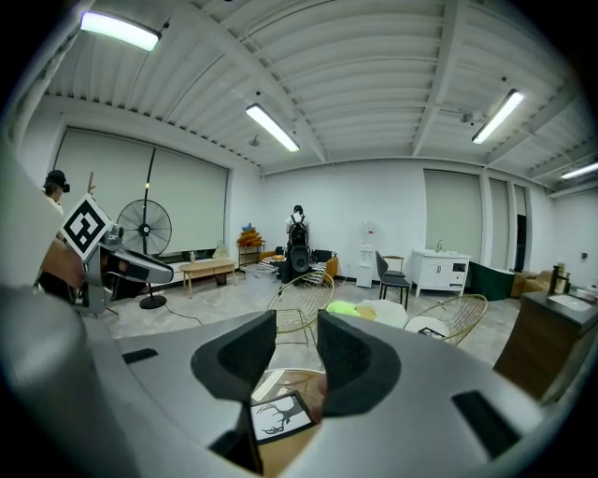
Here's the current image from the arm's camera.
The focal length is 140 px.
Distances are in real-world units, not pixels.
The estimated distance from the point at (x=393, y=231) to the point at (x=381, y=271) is 1.28 metres.
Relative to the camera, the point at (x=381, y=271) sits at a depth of 1.65 metres.
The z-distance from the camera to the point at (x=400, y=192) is 2.35 metres.
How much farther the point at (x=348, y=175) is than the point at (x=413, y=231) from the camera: 0.52 metres.
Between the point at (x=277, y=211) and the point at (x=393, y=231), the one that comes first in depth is the point at (x=393, y=231).
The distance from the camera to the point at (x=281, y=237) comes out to 3.59 metres.
